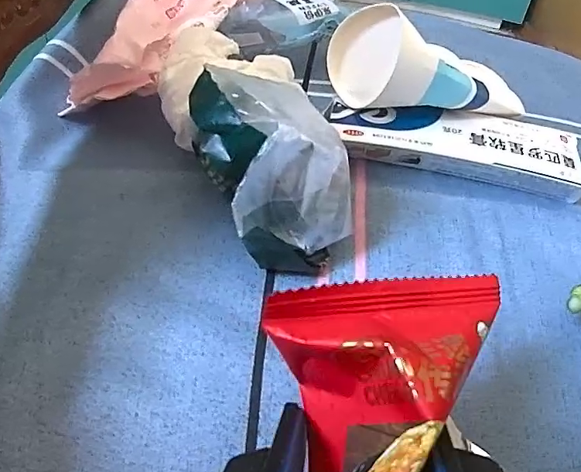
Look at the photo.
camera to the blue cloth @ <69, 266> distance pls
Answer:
18.4 centimetres
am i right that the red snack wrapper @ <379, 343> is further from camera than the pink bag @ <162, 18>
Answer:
no
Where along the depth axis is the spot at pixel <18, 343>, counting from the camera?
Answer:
15.8 centimetres
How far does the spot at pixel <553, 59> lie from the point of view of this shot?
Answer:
33.0 centimetres
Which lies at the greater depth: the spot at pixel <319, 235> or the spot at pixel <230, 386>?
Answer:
the spot at pixel <319, 235>
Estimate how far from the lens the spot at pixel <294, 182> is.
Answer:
16.3 centimetres
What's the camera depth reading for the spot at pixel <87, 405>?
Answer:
14.5 centimetres
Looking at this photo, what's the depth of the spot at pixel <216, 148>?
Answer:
16.0 centimetres
